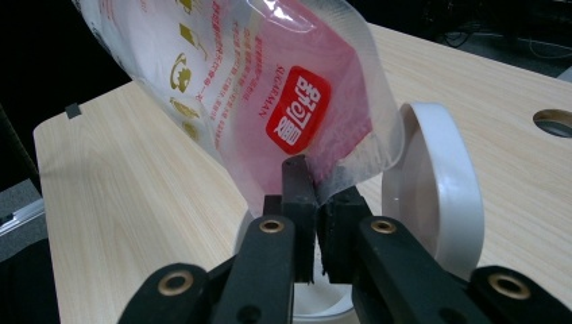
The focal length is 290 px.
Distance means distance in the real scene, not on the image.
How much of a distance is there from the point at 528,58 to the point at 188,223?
69.50 inches

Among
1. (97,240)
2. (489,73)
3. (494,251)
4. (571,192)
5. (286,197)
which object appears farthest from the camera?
(489,73)

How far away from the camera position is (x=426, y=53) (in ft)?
1.507

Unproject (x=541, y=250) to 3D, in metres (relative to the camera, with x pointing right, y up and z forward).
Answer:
(0.208, -0.072, 0.237)

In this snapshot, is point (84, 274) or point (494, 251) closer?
point (494, 251)

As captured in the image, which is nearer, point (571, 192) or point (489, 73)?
point (571, 192)

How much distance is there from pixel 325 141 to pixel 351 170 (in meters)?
0.015

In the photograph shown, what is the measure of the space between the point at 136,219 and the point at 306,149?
0.914 ft

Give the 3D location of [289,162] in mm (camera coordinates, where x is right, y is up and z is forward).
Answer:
(1, 0, 113)

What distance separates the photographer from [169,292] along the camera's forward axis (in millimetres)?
54

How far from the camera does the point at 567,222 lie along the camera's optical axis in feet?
0.818

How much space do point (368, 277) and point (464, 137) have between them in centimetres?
32.4

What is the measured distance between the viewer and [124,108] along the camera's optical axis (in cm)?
48.4

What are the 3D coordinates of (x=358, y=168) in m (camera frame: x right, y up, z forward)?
(0.022, -0.002, 0.087)

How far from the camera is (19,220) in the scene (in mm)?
1164

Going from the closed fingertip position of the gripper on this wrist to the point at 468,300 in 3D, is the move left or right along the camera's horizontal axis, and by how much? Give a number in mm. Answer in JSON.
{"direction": "right", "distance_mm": 22}

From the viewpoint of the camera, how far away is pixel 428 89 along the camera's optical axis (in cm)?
39.7

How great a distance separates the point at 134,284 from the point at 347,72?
280 millimetres

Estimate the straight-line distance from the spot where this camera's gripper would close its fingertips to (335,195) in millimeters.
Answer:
26

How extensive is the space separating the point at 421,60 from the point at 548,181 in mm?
248

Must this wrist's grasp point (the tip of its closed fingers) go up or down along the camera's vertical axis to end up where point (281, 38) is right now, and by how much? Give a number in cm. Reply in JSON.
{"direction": "up", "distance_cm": 4.8}

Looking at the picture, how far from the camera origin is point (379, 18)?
1.479 m

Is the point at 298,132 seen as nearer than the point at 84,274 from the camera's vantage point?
Yes

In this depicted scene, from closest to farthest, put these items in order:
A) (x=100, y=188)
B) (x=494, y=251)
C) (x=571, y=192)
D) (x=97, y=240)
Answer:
(x=494, y=251) → (x=571, y=192) → (x=97, y=240) → (x=100, y=188)

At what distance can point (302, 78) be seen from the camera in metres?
0.099

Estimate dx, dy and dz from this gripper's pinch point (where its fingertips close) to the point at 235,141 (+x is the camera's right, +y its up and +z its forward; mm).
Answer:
(-35, 17, 43)

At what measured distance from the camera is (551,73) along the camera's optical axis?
1300mm
